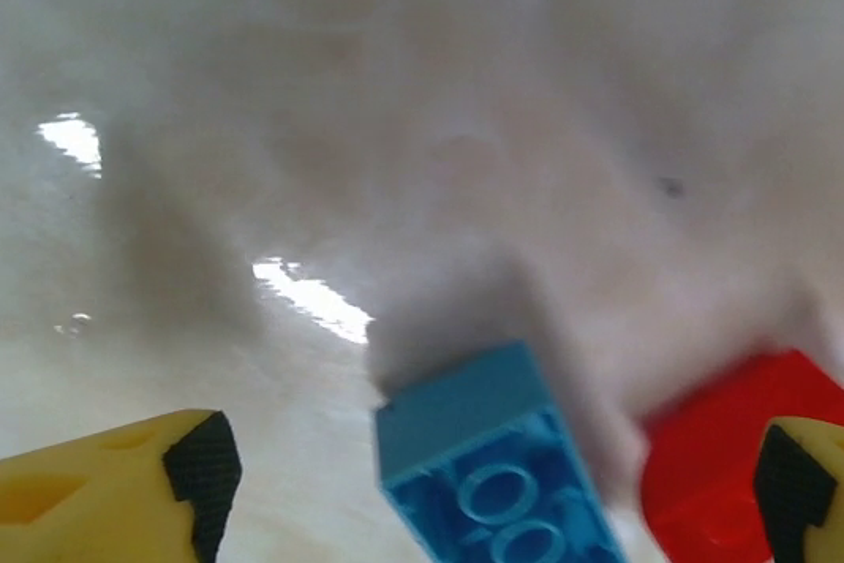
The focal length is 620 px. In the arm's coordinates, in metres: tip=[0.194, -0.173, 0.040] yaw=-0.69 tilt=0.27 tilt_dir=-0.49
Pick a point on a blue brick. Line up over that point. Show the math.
Blue brick: pixel (497, 505)
Spot straight below the gripper: (477, 399)
Gap right in the picture ≈ 0.003 m
Gap up in the picture ≈ -0.024 m
Picture right, in the arm's axes = (cos(yaw), sin(yaw)) = (cos(-0.69), sin(-0.69)) = (0.771, -0.637)
Picture up, in the arm's axes = (-sin(yaw), cos(yaw)) = (0.637, 0.771)
Move = gap right × picture right + gap up × picture up = 0.003 × (0.771, -0.637) + (-0.024) × (0.637, 0.771) = (-0.013, -0.020) m
Target = tip + move = (0.194, -0.173) + (-0.013, -0.020) = (0.181, -0.193) m
Distance to move = √((-0.013)² + (-0.020)²) = 0.024 m
Lined up already (within 0.02 m)? 0.024 ≥ 0.02, so no
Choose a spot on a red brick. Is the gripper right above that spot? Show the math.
Red brick: pixel (737, 442)
Spot straight below the gripper: (477, 399)
Gap right in the picture ≈ 0.053 m
Gap up in the picture ≈ -0.022 m
Picture right, in the arm's axes = (cos(yaw), sin(yaw)) = (cos(-0.69), sin(-0.69)) = (0.771, -0.637)
Picture up, in the arm's axes = (-sin(yaw), cos(yaw)) = (0.637, 0.771)
Move = gap right × picture right + gap up × picture up = 0.053 × (0.771, -0.637) + (-0.022) × (0.637, 0.771) = (0.027, -0.051) m
Target = tip + move = (0.194, -0.173) + (0.027, -0.051) = (0.221, -0.224) m
Distance to move = √(0.027² + (-0.051)²) = 0.058 m
Lined up (within 0.02 m)? 0.058 ≥ 0.02, so no
